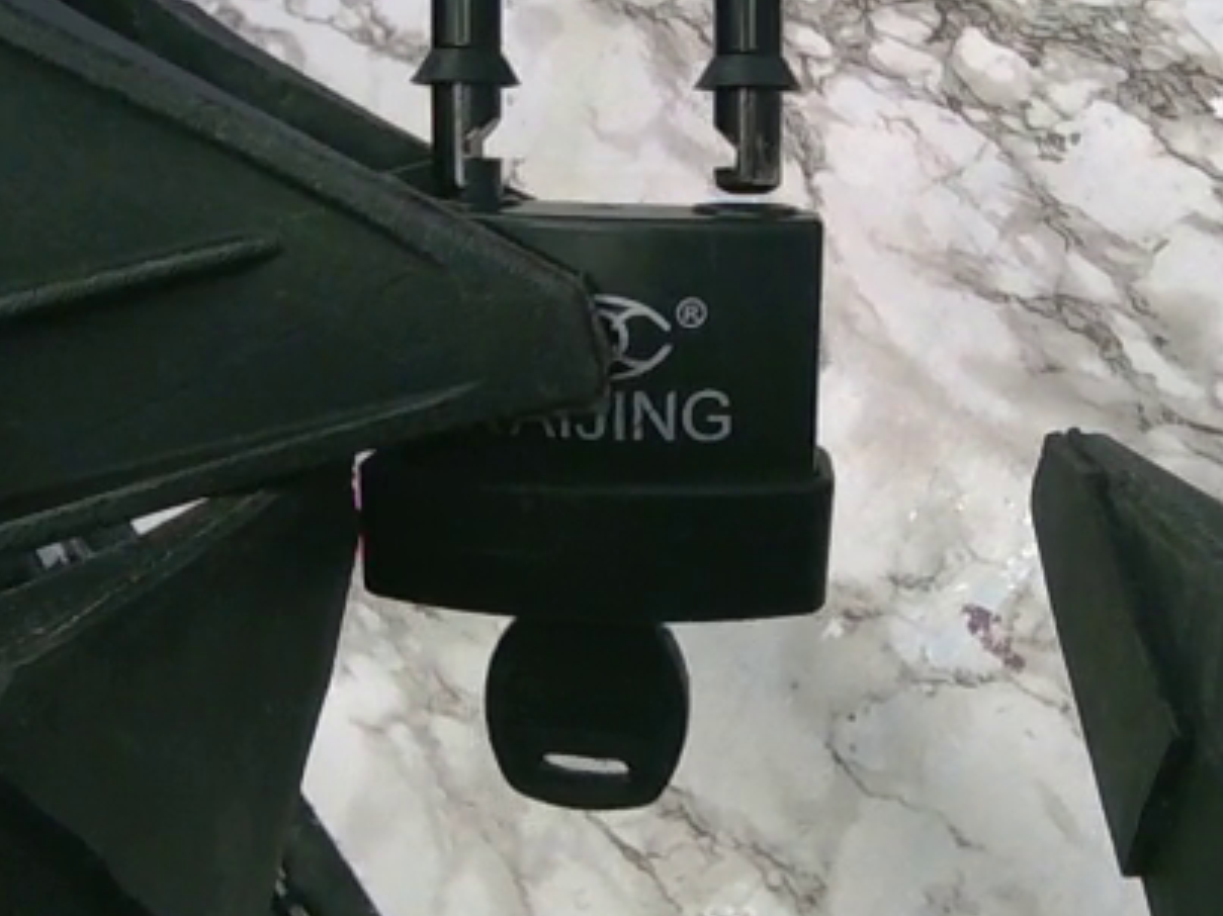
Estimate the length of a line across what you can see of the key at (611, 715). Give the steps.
Actual span ≈ 2.6 cm
Edges: (487, 715), (687, 715)
Span in pixels = 687 - 487 = 200 px
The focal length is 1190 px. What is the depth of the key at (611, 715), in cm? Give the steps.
Distance from the camera = focal length × actual span / span in pixels = 1190 × 2.6 / 200 = 15.5 cm
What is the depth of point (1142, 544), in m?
0.112
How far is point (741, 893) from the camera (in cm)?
36.4
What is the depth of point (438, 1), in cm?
14.1
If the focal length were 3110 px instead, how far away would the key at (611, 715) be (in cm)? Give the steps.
Distance from the camera = focal length × actual span / span in pixels = 3110 × 2.6 / 200 = 40.4 cm
